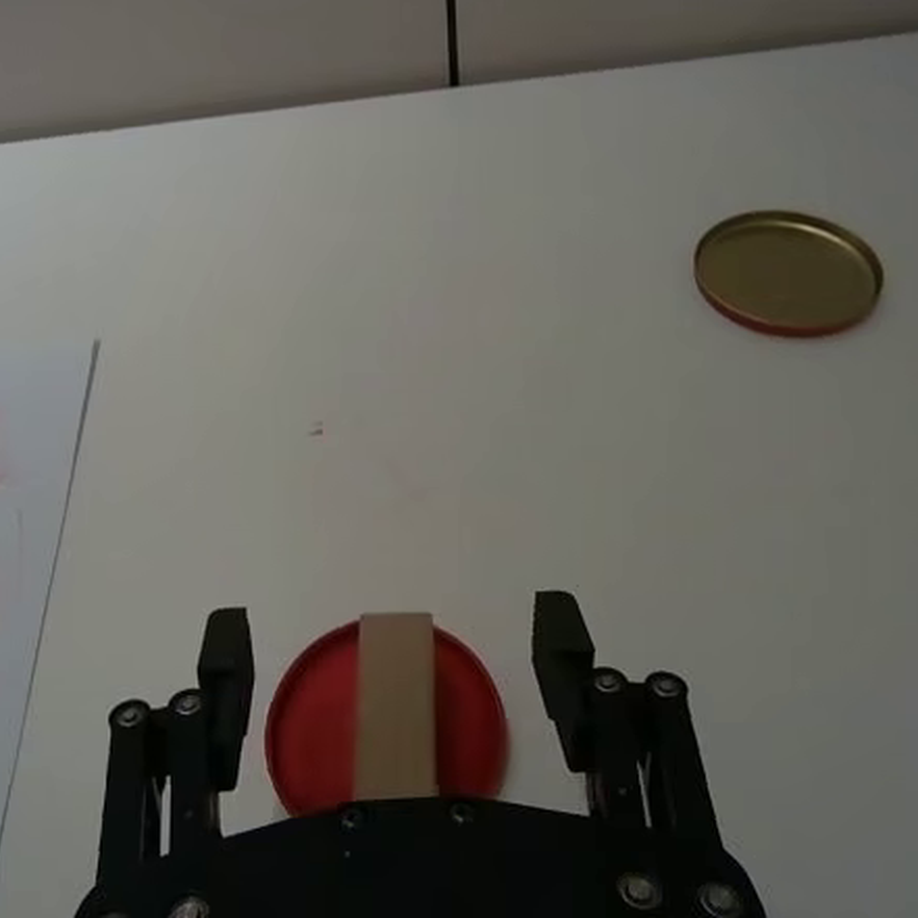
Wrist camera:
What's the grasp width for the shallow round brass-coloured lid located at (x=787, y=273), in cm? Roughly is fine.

Around 7 centimeters across.

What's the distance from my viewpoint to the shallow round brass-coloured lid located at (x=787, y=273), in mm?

Depth: 303 millimeters.

